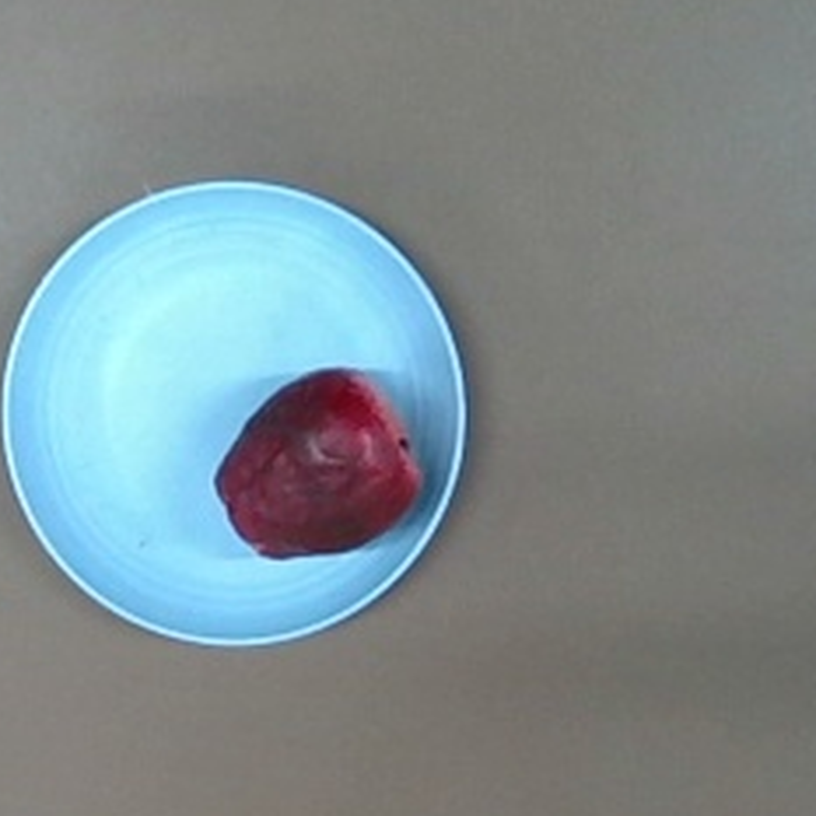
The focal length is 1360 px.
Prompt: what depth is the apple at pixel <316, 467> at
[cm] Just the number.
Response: 54.1

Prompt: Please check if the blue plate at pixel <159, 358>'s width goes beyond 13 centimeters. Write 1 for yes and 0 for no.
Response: 1

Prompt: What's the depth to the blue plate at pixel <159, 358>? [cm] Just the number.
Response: 59.5

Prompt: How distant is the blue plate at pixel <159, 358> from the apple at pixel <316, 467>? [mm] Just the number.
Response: 99

